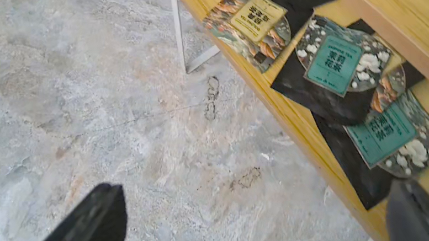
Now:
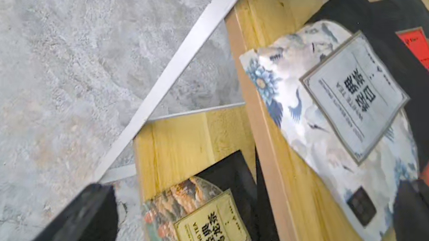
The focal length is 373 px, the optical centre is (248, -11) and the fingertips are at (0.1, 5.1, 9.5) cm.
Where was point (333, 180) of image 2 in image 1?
out of view
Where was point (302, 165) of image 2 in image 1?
out of view
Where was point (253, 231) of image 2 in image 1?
[286, 5]
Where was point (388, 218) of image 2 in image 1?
out of view
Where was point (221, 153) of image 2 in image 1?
out of view
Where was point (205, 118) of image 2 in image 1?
out of view
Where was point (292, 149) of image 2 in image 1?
out of view
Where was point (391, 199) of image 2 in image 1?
out of view
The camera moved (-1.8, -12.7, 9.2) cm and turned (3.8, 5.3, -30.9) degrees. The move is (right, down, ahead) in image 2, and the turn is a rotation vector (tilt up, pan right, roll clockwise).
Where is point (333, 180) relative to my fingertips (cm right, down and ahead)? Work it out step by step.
Match in image 1: out of view, so can't triangulate
Estimated depth ≈ 14.0 cm
Right of the camera ≈ 3.2 cm
Down from the camera ≈ 6.7 cm
From the fingertips = (right, down, depth) - fingertips = (3.2, 6.7, 14.0) - (0.1, 5.1, 9.5) = (3.1, 1.6, 4.5) cm
Between the fingers? no
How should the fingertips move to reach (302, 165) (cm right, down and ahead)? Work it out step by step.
Match in image 1: out of view, so can't triangulate
Estimated depth ≈ 14.3 cm
Right of the camera ≈ 2.1 cm
Down from the camera ≈ 6.3 cm
From the fingertips = (right, down, depth) - fingertips = (2.1, 6.3, 14.3) - (0.1, 5.1, 9.5) = (2.0, 1.2, 4.8) cm
Between the fingers? no
